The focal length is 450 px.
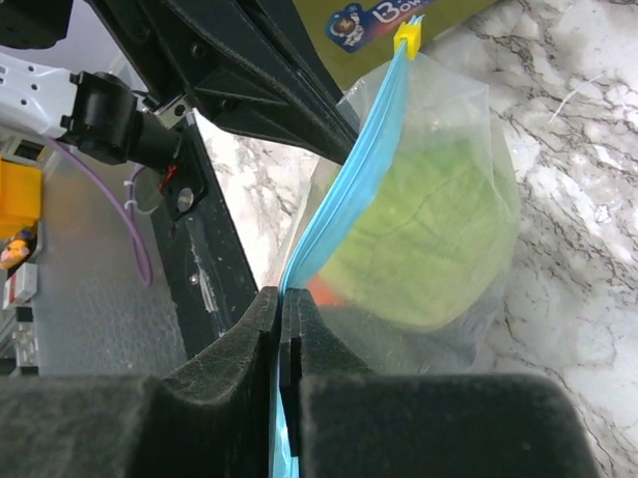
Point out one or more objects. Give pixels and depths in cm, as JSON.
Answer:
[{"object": "zipper strip", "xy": [351, 164], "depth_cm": 14.2}]

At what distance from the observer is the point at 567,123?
0.987 ft

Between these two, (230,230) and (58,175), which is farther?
(58,175)

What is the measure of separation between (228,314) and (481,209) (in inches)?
13.43

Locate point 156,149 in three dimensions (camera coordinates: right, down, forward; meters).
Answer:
(-0.201, -0.110, 0.546)

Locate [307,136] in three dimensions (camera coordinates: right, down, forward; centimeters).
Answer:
(-0.5, -4.4, 19.1)

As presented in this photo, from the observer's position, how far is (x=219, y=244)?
50.1 centimetres

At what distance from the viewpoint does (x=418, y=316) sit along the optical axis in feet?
0.630

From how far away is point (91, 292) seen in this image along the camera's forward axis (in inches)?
26.27

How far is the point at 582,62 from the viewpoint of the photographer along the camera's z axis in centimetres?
30.1

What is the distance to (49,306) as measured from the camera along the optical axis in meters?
0.755

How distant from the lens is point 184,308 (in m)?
0.518

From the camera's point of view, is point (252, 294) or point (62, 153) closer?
point (252, 294)

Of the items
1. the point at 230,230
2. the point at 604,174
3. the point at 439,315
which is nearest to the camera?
the point at 439,315

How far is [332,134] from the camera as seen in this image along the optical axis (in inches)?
6.92

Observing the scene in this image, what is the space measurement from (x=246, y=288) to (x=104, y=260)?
314 millimetres

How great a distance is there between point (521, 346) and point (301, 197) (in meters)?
0.234

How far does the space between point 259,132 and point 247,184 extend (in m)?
0.290
